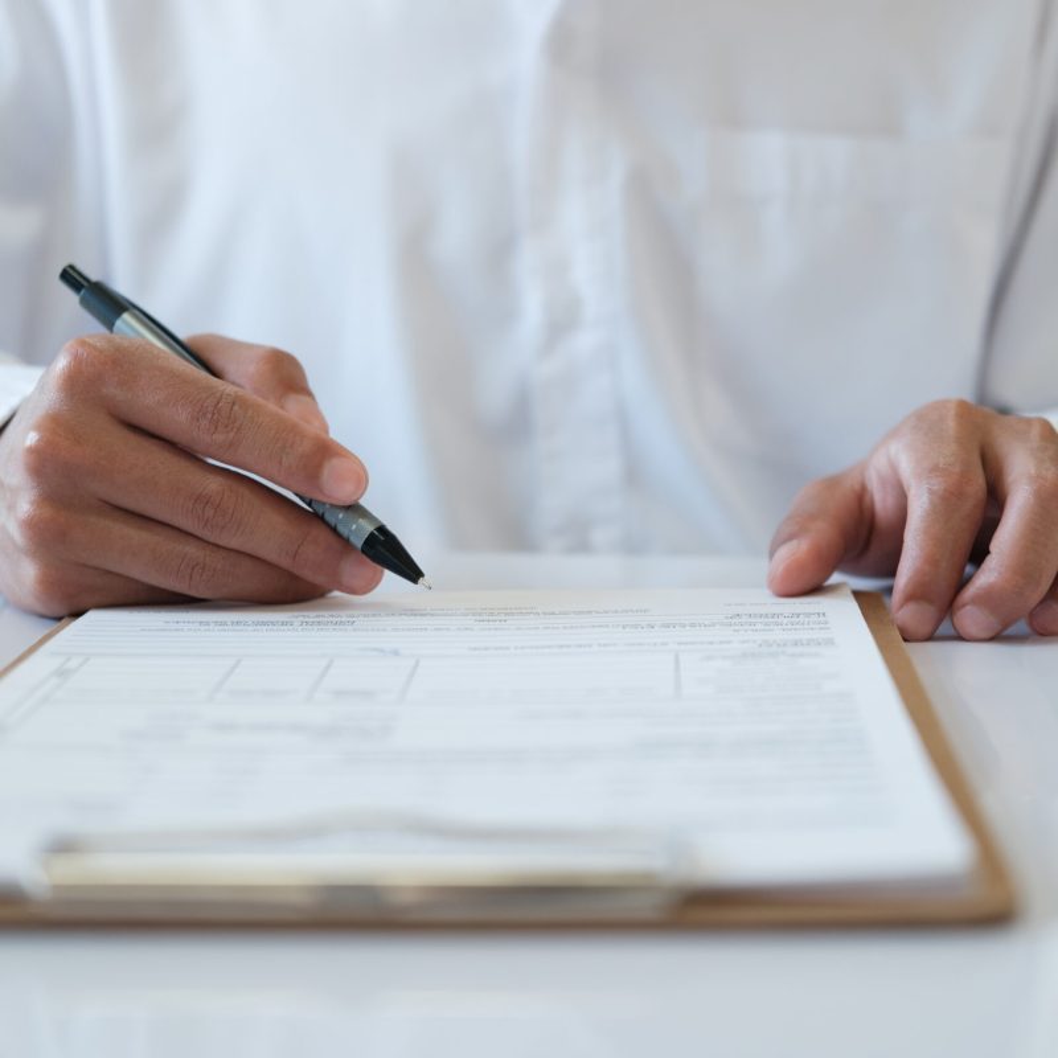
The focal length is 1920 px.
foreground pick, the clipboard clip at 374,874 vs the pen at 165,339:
the clipboard clip
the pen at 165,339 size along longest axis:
0.13 m
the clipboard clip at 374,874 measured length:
0.12 m
